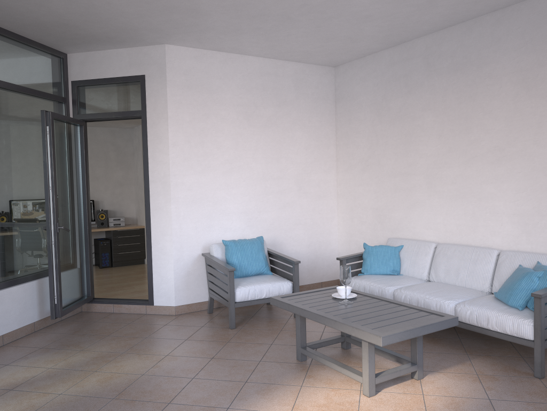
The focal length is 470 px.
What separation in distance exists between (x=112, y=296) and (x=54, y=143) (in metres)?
2.72

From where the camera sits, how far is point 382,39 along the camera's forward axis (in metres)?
5.07

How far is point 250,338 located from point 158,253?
4.93 feet

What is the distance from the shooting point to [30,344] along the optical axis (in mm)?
4289

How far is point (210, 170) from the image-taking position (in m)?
5.32

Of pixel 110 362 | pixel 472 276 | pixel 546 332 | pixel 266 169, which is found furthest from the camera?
pixel 266 169

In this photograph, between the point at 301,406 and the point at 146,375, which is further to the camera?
the point at 146,375

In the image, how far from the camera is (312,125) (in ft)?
19.9

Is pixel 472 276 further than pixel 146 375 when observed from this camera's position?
Yes

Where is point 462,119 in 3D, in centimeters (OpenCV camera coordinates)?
(185, -84, 462)

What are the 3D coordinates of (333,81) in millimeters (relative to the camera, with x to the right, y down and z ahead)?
(781, -1622, 6213)

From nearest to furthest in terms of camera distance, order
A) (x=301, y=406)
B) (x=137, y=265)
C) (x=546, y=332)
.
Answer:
(x=301, y=406)
(x=546, y=332)
(x=137, y=265)

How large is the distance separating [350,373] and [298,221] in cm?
293

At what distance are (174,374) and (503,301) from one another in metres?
2.58

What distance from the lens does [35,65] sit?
15.9 ft

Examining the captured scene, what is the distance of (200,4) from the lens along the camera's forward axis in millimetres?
3933

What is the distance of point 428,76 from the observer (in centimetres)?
495

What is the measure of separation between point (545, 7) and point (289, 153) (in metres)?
3.01

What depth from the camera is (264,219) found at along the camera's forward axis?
5.71 meters

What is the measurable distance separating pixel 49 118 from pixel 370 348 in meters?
3.61

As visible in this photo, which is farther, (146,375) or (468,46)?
(468,46)

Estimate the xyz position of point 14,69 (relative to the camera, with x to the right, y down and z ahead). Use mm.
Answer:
(-2490, -1306, 4549)

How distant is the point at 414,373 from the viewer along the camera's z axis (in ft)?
10.9
